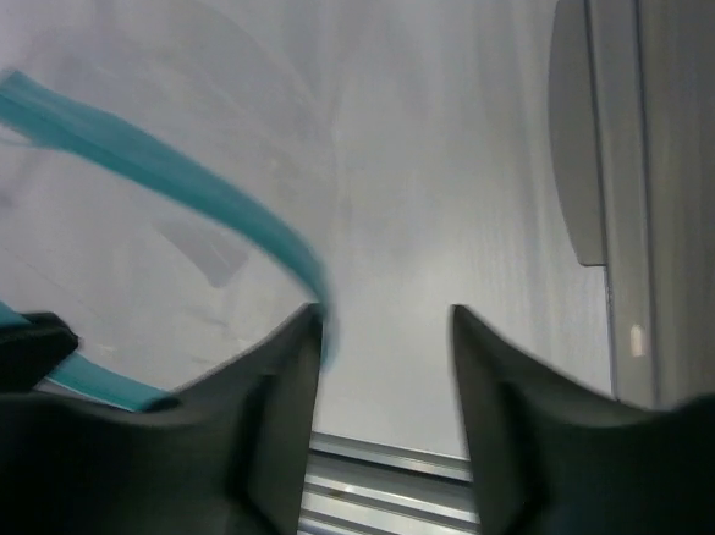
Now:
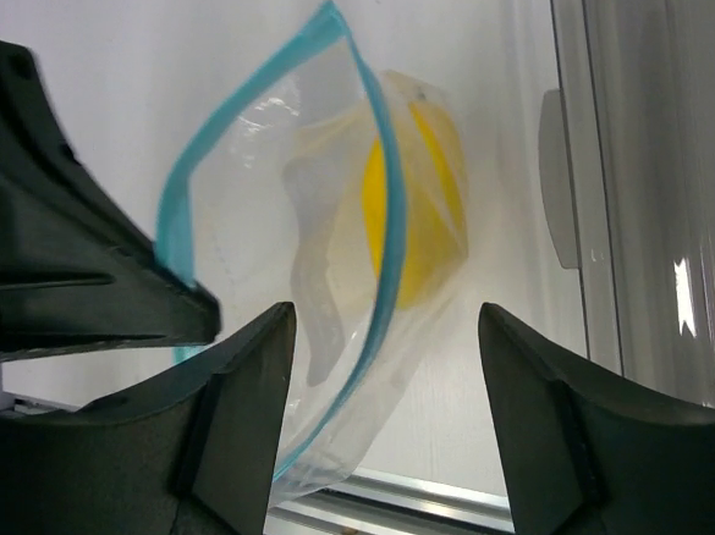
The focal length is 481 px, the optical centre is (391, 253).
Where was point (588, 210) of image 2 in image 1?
[621, 183]
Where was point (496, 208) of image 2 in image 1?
[481, 143]
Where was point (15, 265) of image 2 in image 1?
moved
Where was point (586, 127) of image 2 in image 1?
[621, 54]
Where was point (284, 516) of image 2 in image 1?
hidden
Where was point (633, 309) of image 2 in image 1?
[656, 268]
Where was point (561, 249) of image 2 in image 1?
[581, 240]
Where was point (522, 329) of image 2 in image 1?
on the gripper
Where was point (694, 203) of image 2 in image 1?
out of view
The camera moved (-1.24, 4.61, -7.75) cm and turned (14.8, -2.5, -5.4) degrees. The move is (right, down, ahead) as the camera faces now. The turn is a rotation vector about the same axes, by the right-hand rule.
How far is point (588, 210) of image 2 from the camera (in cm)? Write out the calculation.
Same point in image 1: (621, 183)
Lens distortion: small
With the camera's turn undone = (621, 183) rotated by (-14.8, 2.5, 5.4) degrees = (648, 331)
Disparity in y = 331 − 210 = 121 px
Pixels from centre = 331 − 253 = 78 px
Depth = (focal length × move down − pixels from centre × move ahead) / disparity = (481 × 4.61 − 78 × (-7.75)) / 121 = (2217.41 − (-604.5)) / 121 = 2821.91 / 121 = 23.3 cm
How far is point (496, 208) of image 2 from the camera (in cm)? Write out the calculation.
Same point in image 1: (481, 143)
Lens distortion: small
With the camera's turn undone = (481, 143) rotated by (-14.8, 2.5, 5.4) degrees = (505, 278)
Disparity in y = 278 − 208 = 70 px
Pixels from centre = 278 − 253 = 25 px
Depth = (focal length × move down − pixels from centre × move ahead) / disparity = (481 × 4.61 − 25 × (-7.75)) / 70 = (2217.41 − (-193.75)) / 70 = 2411.16 / 70 = 34.4 cm
